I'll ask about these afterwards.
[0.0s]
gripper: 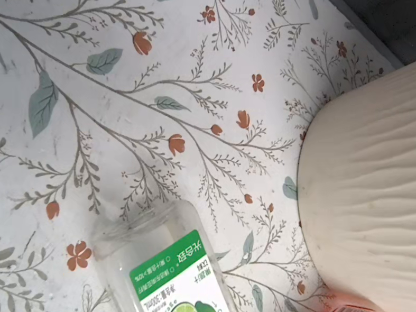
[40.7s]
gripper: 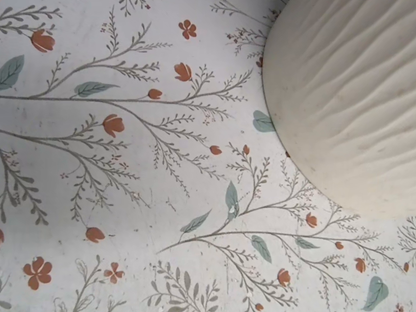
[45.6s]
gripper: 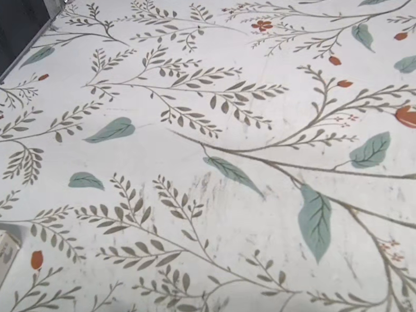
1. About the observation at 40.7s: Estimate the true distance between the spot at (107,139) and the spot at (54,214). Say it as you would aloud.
Six centimetres.
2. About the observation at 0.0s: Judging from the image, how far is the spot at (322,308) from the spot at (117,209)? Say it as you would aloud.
Twenty-three centimetres.
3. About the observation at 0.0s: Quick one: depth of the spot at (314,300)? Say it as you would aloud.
Thirty-four centimetres.
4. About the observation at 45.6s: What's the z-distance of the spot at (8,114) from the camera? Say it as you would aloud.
Twenty-four centimetres.
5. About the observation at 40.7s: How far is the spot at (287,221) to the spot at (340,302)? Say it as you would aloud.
Seven centimetres.
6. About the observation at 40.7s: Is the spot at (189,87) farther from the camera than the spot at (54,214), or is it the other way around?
The spot at (189,87).
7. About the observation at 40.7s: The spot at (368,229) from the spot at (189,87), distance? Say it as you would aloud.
Nineteen centimetres.
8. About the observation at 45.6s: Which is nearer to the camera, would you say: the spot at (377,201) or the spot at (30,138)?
The spot at (377,201).
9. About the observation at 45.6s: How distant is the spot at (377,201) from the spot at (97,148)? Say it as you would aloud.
Fifteen centimetres.
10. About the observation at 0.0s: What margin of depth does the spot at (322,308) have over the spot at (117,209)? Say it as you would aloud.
Eleven centimetres.
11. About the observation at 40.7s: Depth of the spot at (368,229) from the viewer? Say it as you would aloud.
Thirty-two centimetres.
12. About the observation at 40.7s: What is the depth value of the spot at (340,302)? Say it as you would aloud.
Twenty-eight centimetres.
